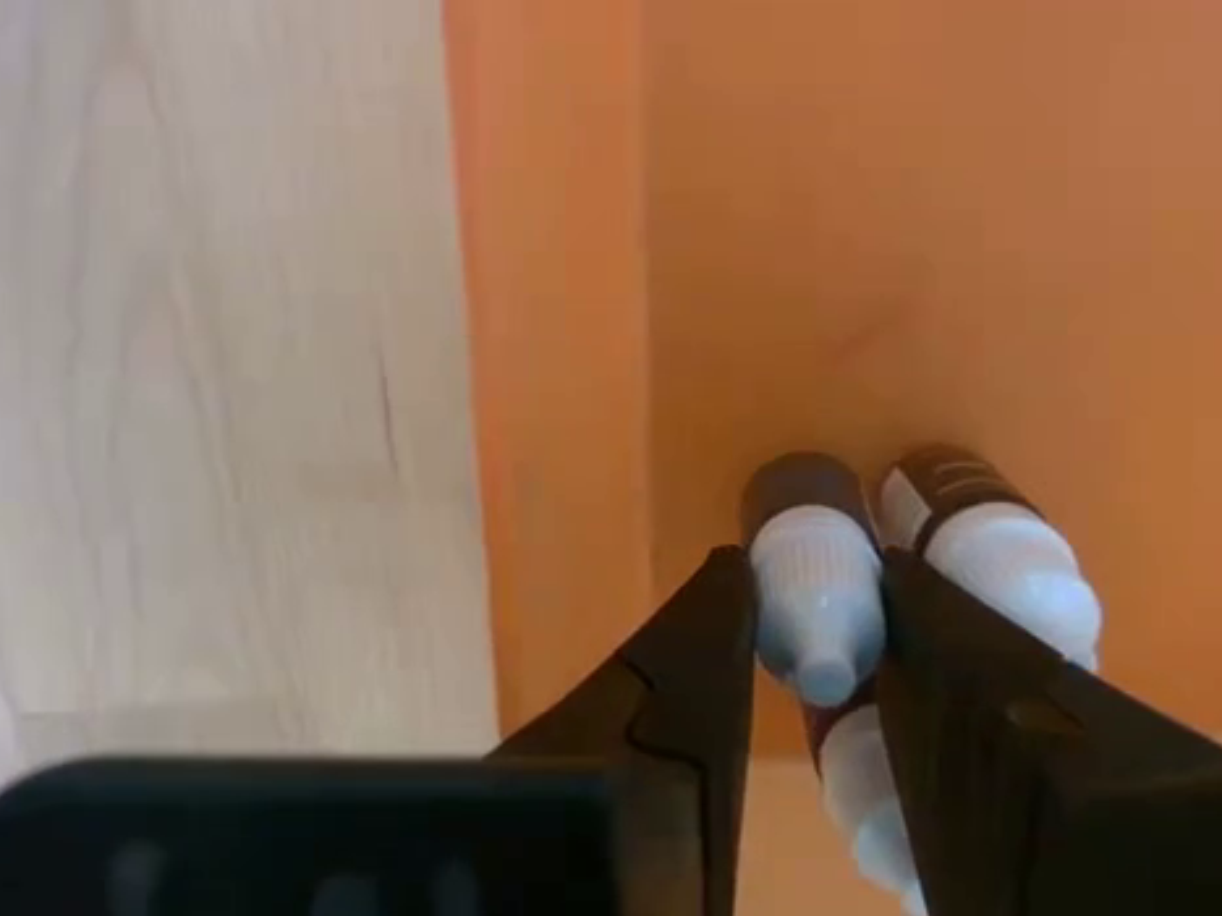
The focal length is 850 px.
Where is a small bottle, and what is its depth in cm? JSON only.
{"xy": [804, 519], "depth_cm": 10.2}
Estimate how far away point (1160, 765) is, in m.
0.059
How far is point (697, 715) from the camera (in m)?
0.066
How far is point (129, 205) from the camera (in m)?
0.111
